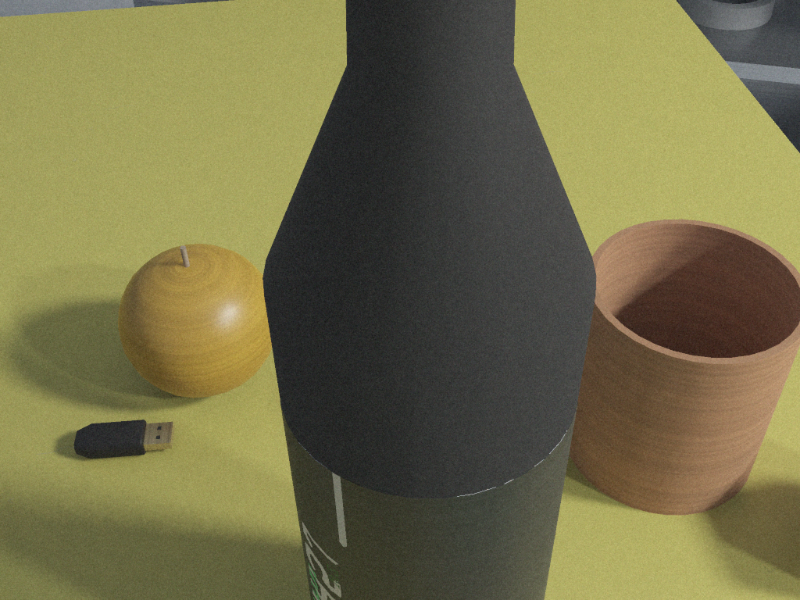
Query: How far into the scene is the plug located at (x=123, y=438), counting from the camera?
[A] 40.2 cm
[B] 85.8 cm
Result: [A] 40.2 cm
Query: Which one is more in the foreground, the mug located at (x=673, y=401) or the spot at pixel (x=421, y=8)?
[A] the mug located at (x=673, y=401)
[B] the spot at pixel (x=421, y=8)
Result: [B] the spot at pixel (x=421, y=8)
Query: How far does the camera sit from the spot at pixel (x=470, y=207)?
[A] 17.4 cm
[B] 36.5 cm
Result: [A] 17.4 cm
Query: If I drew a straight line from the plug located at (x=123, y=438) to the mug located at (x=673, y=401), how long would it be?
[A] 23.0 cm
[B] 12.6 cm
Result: [A] 23.0 cm
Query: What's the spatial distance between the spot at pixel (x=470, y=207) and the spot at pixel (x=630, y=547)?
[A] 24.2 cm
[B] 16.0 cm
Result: [A] 24.2 cm
